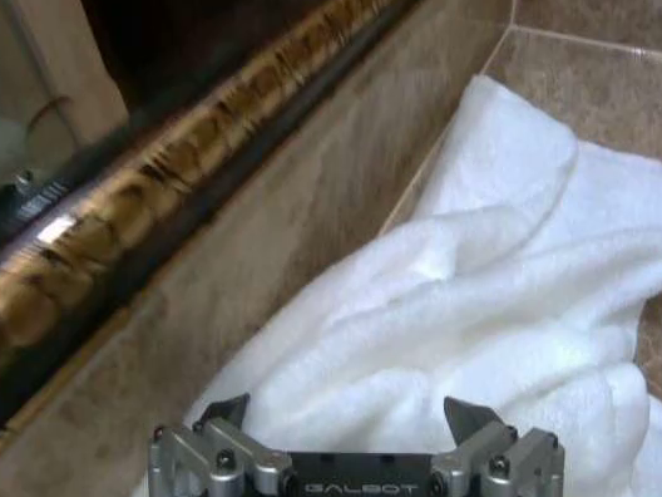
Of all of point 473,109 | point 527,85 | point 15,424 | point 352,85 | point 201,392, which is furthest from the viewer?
point 527,85

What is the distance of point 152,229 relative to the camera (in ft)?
0.53

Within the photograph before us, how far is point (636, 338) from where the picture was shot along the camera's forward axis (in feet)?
0.95

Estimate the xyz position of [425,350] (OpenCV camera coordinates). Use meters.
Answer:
(0.055, 0.044, 0.235)

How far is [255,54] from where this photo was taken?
190mm

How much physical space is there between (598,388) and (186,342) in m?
0.21

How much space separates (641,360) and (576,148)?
6.81 inches

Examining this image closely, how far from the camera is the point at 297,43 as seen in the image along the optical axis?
20.6 cm

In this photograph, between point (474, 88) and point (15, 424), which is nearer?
point (15, 424)

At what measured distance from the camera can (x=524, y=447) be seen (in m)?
0.14

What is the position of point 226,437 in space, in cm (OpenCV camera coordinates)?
(-3.6, 4.8, 13.6)

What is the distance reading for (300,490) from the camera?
124 mm

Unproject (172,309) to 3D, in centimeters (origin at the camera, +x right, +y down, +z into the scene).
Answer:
(-7.4, 2.1, 18.9)

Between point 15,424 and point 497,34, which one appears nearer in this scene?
point 15,424

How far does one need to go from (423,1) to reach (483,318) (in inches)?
7.88

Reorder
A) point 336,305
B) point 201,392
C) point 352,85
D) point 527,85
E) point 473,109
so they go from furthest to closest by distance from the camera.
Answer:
1. point 527,85
2. point 473,109
3. point 352,85
4. point 336,305
5. point 201,392

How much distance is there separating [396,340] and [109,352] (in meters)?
0.14

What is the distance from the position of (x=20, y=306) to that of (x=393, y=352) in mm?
171

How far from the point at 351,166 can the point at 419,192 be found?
11.8 cm

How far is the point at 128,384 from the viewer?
0.18 m

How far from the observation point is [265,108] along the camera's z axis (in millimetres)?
197

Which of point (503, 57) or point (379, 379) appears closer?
point (379, 379)

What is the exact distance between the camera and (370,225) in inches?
13.85
